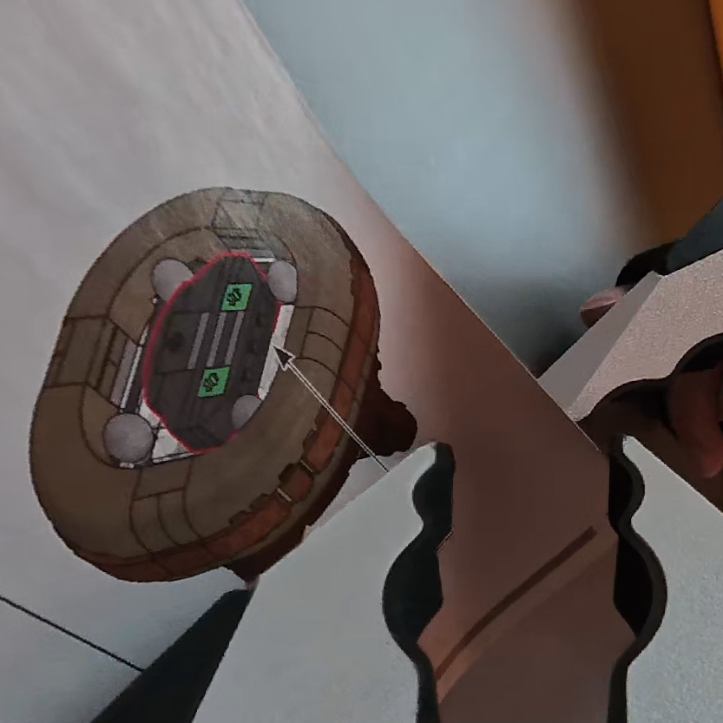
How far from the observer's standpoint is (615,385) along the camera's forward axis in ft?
0.507

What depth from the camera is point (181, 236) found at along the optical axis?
0.414 feet

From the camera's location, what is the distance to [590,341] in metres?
0.162

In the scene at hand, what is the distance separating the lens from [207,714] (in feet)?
0.251

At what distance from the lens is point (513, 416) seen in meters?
0.163

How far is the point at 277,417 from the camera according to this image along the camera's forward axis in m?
0.135

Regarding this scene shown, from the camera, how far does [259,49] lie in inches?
5.51

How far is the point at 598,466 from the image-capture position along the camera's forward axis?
0.540ft

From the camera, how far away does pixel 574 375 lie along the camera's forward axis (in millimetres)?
159
